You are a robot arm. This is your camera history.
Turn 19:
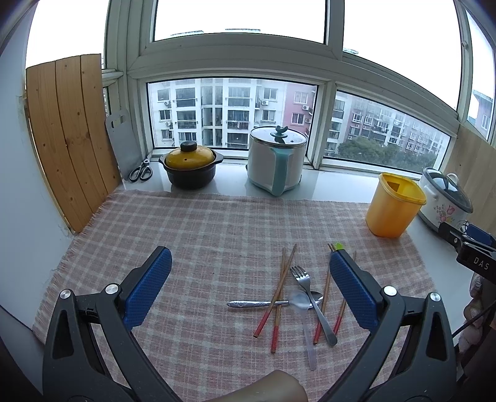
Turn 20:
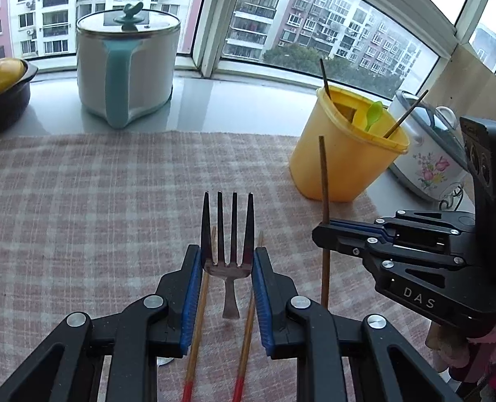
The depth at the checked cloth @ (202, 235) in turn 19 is 40.8cm.
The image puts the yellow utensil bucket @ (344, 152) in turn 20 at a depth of 29.4cm.
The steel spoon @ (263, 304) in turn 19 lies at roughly 28.5cm from the camera.
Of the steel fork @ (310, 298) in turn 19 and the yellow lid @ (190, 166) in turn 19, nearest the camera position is the steel fork.
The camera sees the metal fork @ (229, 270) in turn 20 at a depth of 11.4cm.
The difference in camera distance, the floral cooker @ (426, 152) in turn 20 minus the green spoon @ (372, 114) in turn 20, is 6.0cm.
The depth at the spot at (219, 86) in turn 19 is 59.0cm.
